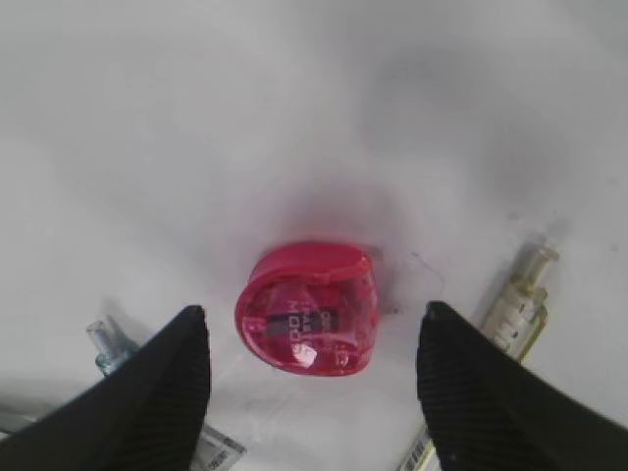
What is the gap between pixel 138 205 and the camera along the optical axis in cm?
14.6

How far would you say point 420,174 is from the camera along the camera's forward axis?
13.1 cm

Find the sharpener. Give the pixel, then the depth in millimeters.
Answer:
(309,309), 133 millimeters

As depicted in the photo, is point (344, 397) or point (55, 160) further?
point (344, 397)

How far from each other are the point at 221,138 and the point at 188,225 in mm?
30

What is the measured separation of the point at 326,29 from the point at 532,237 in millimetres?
79

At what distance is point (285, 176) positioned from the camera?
0.136 m

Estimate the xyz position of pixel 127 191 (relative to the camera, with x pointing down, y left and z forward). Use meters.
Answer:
(-0.008, 0.057, 0.145)

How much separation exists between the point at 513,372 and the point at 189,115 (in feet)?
0.331

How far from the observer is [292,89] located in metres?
0.127

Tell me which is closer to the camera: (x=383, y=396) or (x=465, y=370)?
(x=465, y=370)

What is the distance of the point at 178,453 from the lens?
0.096 metres

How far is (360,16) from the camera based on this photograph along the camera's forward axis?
0.386 feet

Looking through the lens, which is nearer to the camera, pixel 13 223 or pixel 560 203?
pixel 560 203

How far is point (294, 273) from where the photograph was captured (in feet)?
0.428

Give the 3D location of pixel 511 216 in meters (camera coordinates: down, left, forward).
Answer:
(0.000, -0.053, 0.132)

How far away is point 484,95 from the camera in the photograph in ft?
0.397

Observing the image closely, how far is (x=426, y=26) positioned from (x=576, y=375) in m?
0.113
